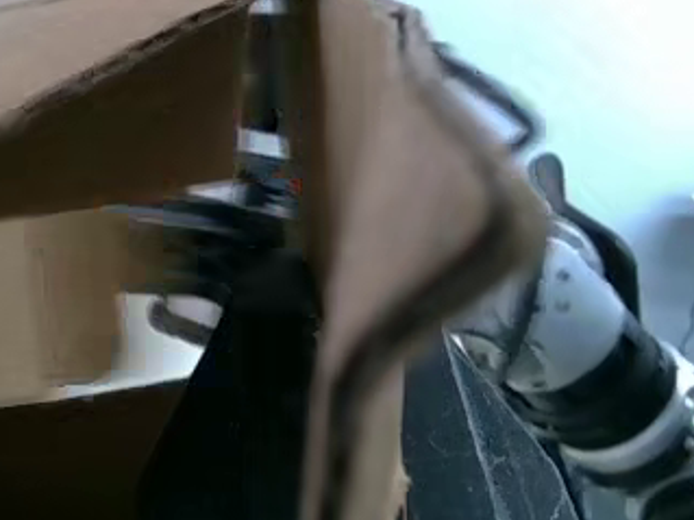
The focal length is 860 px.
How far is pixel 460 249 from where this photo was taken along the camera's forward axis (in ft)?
0.195

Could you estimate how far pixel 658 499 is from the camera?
1.266 ft

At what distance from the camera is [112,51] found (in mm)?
58

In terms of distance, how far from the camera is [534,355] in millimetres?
349

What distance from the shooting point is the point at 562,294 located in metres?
0.340

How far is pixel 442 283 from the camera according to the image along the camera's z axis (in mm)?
61

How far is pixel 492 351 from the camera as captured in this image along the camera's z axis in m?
0.347

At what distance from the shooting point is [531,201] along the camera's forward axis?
0.193ft

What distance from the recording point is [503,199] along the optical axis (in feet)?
0.189
